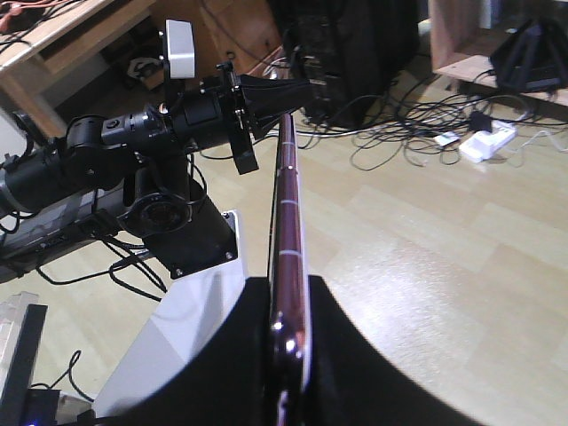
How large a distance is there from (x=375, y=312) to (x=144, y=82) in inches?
72.53

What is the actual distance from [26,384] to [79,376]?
112.6 cm

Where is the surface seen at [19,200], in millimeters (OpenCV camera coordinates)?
(-264, 0, 439)

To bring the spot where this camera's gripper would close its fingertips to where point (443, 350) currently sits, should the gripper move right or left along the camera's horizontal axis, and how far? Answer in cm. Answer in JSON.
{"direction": "right", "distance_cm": 41.4}

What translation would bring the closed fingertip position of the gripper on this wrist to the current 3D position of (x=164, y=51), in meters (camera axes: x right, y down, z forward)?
(-0.102, -0.156, 0.254)

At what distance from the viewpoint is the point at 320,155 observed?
1.76m

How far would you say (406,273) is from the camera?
132.5 centimetres

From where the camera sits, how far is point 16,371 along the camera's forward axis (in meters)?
0.45

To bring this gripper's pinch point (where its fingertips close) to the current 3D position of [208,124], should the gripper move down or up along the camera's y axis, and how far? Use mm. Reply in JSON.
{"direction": "up", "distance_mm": 103}

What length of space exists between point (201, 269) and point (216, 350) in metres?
0.48

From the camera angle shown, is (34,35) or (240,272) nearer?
(240,272)

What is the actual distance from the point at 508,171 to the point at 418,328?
628 millimetres

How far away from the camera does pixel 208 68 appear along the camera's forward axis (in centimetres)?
212.1

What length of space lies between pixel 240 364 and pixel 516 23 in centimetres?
202.3

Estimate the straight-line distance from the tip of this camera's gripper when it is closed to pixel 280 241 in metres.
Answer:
0.02

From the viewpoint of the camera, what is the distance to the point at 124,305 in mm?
1568

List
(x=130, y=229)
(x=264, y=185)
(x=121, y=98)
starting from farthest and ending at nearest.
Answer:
1. (x=121, y=98)
2. (x=264, y=185)
3. (x=130, y=229)

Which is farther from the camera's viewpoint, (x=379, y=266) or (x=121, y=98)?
(x=121, y=98)

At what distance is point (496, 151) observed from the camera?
151.5 centimetres

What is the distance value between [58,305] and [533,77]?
185.8 centimetres

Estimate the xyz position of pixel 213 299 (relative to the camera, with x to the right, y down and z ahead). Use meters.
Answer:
(-0.095, 0.133, 0.587)

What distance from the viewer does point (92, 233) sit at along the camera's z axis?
0.47 meters

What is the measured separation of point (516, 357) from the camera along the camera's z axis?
109.6 centimetres

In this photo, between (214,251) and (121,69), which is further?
(121,69)

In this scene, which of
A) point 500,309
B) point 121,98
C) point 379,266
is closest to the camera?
point 500,309

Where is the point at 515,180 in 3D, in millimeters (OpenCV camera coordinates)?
(741, -63, 1423)

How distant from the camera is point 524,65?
1441mm
